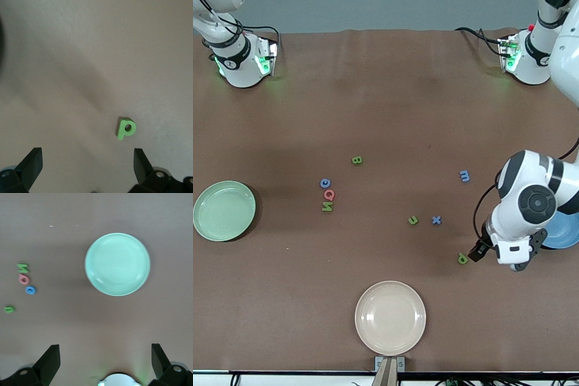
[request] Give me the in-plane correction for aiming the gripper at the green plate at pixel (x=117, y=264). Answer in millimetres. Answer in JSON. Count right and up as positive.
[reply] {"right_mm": 20, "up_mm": 103}
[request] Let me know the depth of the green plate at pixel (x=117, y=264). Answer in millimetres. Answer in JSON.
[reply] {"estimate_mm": 500}
